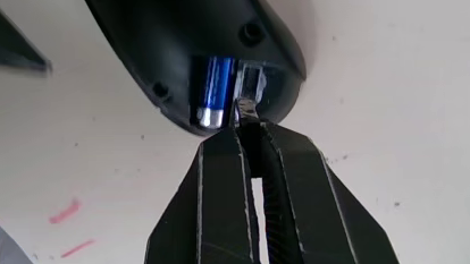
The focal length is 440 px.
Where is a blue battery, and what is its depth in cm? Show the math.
Position in the image: (213, 98)
Endpoints: (207, 128), (221, 58)
Apparent size = √((221 - 207)² + (128 - 58)²) = 71 px
True size ≈ 2.8 cm
Distance from the camera = focal length × true size / apparent size = 440 × 2.8 / 71 = 17.4 cm
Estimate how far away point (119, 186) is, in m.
0.214
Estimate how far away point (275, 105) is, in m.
0.168
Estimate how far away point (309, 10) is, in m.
0.172
